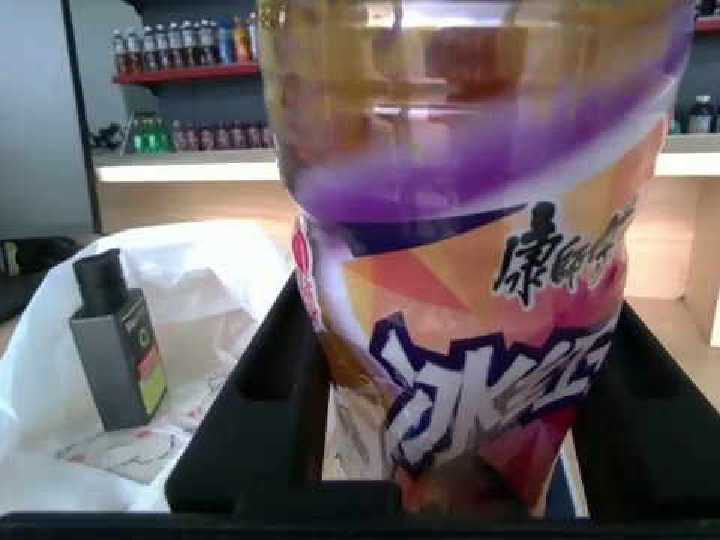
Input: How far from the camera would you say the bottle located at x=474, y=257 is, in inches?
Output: 2.8in
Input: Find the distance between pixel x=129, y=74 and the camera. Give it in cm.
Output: 223.9cm
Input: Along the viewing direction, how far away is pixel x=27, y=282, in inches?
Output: 33.5in
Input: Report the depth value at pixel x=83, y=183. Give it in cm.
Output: 69.7cm
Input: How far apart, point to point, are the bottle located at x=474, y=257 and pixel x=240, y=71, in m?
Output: 2.218m
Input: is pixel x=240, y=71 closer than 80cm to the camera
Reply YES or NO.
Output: NO
